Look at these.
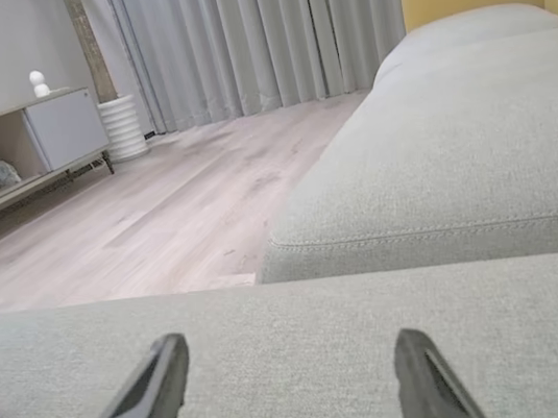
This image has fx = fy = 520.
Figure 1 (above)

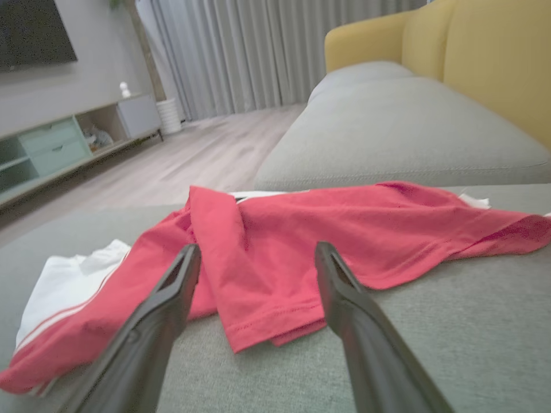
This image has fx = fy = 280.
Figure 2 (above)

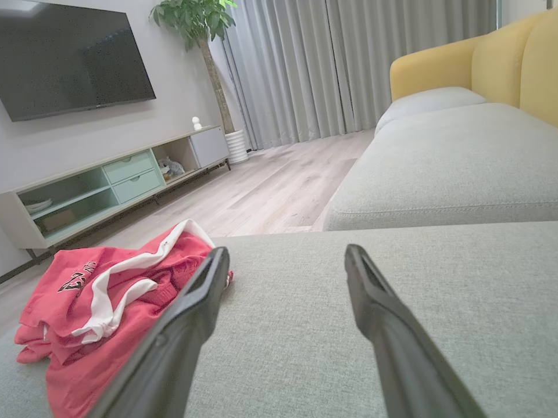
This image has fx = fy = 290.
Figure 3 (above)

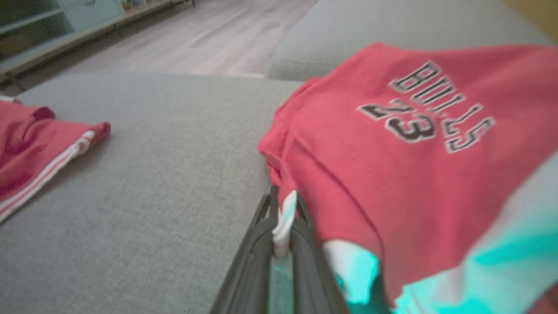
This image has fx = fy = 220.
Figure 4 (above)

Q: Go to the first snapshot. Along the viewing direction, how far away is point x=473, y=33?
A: approximately 1.64 m
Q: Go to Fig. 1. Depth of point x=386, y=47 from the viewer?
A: approximately 3.43 m
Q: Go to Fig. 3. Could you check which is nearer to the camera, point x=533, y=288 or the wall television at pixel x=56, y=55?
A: point x=533, y=288
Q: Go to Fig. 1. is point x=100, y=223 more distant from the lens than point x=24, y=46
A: no
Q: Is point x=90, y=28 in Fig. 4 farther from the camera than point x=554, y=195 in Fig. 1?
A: yes
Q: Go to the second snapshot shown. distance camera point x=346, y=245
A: approximately 0.23 m
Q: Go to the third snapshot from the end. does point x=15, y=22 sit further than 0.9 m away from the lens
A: yes
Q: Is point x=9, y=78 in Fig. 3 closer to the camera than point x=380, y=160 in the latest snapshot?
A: no
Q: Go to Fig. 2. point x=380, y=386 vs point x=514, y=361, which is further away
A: point x=514, y=361
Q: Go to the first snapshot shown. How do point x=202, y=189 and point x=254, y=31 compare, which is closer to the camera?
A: point x=202, y=189
